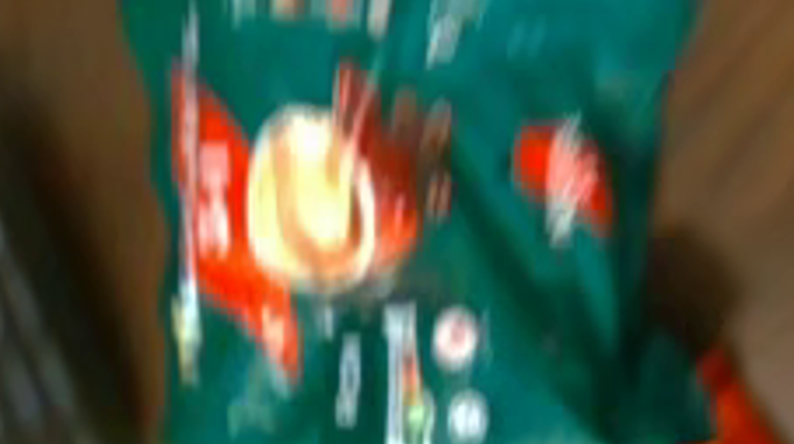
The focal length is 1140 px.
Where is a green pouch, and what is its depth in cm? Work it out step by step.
Pixel: (400, 64)
Edge pixels: (170, 215), (649, 196)
Size in pixels = √((649 - 170)² + (215 - 196)²) = 479 px
Real size ≈ 16.8 cm
Distance = focal length · real size / size in pixels = 1140 · 16.8 / 479 = 40.0 cm
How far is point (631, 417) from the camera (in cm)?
34.8
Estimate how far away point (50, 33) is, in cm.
51.1
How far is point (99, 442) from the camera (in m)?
0.449
